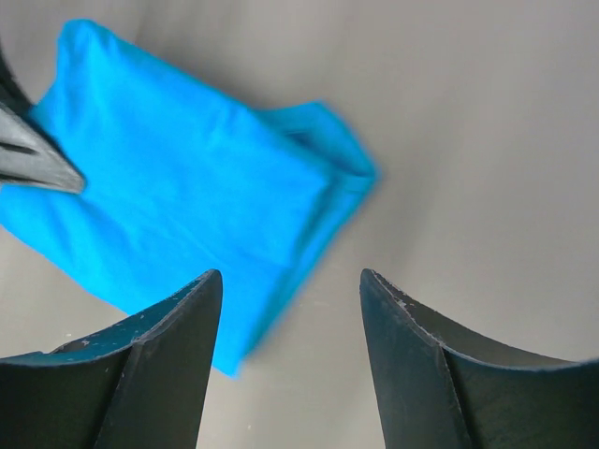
Q: how far away is the point at (510, 305) from the camera in this shot
A rough figure will do. Tell me briefly.
A: The point at (510, 305) is at a depth of 243 millimeters.
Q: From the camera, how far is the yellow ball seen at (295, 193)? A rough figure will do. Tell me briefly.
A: I don't see any yellow ball in this image.
Q: Range to the point at (514, 324)? A rough figure will do. Tell me briefly.
A: The scene depth at the point at (514, 324) is 243 millimeters.
Q: Quick one: depth of the shirt seen at (178, 178)? A rough figure will do. Use a full sentence.
A: Measured from the camera, the shirt seen at (178, 178) is 259 millimeters away.
